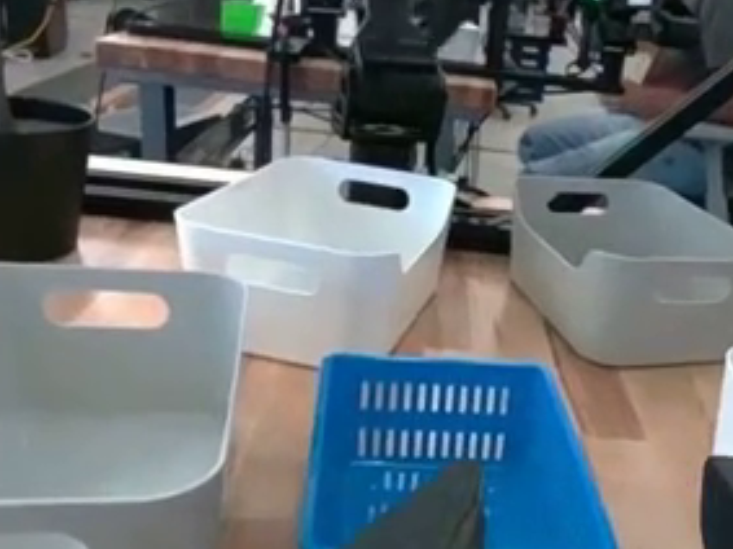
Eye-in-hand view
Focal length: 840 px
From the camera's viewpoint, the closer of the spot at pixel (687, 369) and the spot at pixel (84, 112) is the spot at pixel (687, 369).
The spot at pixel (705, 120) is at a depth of 75.0 cm.
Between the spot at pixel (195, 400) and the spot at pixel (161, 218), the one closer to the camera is the spot at pixel (195, 400).
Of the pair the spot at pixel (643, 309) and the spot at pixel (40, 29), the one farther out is the spot at pixel (40, 29).
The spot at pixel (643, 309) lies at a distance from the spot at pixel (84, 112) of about 44.6 cm.
